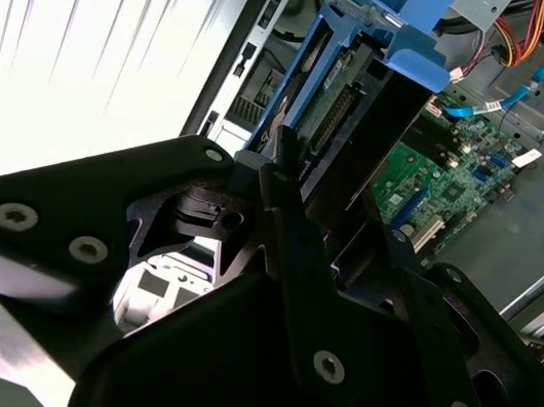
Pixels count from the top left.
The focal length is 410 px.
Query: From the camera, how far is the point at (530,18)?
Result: 0.34 metres
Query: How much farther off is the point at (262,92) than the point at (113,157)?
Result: 0.20 metres
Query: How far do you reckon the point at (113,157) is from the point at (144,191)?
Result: 0.01 metres
